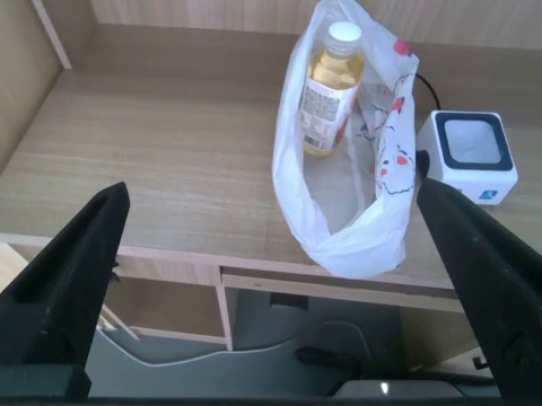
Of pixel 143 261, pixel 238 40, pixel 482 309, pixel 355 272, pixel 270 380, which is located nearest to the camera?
pixel 482 309

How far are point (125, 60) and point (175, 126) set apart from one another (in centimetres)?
18.5

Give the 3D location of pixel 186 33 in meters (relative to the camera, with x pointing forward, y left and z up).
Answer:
(0.672, 0.154, 0.307)

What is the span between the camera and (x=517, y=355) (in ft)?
0.28

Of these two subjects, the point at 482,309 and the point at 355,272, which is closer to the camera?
the point at 482,309

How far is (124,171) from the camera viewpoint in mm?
489

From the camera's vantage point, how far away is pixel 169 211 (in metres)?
0.46

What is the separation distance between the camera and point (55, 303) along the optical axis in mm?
76

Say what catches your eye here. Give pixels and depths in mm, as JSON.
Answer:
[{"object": "bag", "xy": [356, 192], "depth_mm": 504}]

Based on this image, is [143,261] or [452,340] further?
[452,340]

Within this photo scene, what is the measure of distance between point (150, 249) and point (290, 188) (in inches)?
7.38

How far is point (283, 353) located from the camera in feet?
3.32

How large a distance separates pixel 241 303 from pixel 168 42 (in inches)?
28.49

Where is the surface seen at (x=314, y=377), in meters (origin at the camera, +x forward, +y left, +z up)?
(0.985, -0.110, -0.456)

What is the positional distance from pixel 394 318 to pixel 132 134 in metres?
0.89

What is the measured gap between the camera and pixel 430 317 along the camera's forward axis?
0.91 m

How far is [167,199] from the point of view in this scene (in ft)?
1.54

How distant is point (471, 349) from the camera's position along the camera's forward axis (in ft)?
2.45
